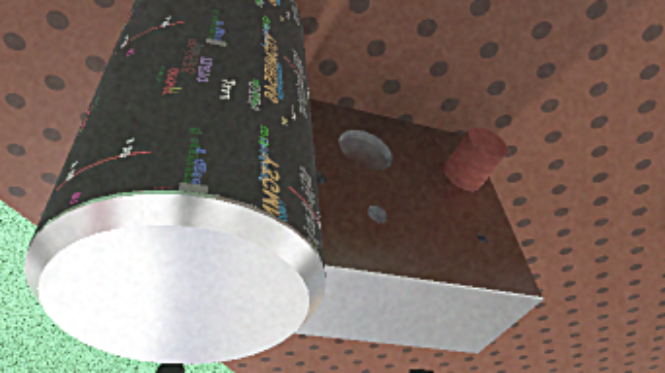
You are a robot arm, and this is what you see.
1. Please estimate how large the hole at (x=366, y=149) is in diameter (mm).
24
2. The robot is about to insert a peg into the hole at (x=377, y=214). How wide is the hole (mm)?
8
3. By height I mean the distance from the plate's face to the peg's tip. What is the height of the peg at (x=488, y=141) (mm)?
21
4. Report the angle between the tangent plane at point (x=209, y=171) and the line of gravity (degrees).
0
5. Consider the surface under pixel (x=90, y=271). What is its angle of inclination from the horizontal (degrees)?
0
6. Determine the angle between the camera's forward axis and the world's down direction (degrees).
47
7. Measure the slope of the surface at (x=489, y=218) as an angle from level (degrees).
90
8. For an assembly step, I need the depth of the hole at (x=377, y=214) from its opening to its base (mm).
4
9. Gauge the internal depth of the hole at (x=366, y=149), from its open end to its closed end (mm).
5
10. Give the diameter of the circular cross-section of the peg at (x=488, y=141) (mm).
18
